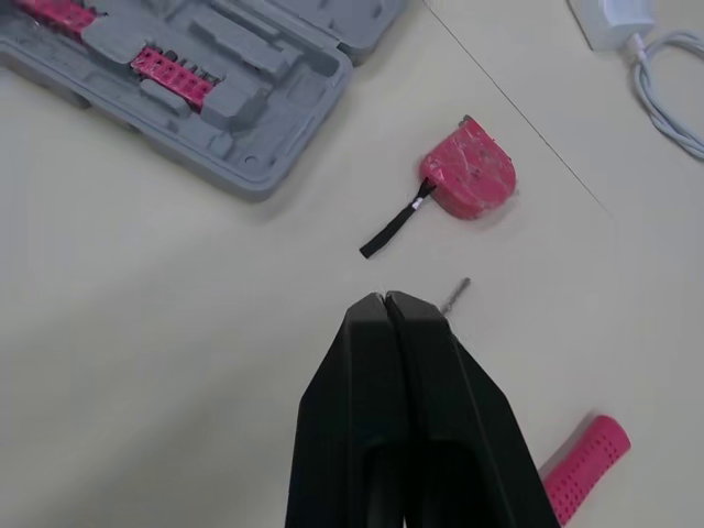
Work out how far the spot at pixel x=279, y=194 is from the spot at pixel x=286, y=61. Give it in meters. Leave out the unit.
0.090

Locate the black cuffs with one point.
Not in the image.

